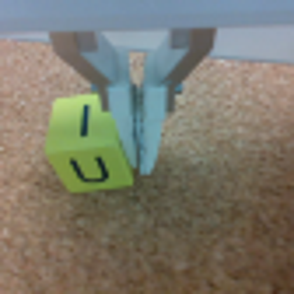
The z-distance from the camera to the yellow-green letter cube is six inches.
